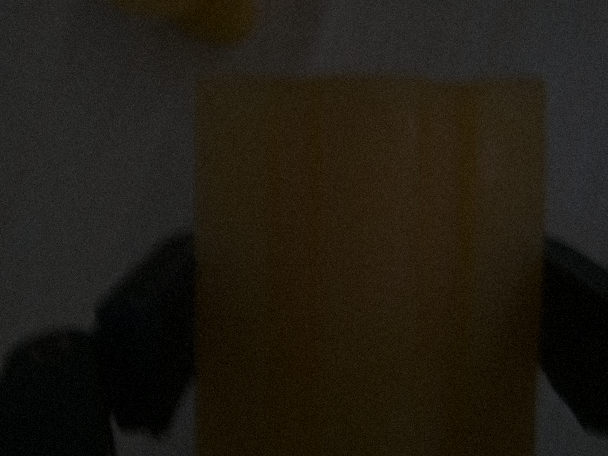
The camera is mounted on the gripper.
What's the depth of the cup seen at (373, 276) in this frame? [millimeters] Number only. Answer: 74
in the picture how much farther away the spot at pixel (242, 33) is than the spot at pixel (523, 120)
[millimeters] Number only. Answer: 107
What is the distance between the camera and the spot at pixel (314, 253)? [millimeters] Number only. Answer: 75
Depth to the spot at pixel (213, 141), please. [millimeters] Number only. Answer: 77
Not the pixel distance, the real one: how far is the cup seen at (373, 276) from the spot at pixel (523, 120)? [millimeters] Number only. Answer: 39
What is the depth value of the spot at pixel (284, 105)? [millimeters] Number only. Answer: 75
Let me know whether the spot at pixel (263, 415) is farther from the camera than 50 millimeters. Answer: yes
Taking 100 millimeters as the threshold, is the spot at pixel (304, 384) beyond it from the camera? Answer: no
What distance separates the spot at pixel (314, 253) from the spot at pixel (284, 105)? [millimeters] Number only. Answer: 27
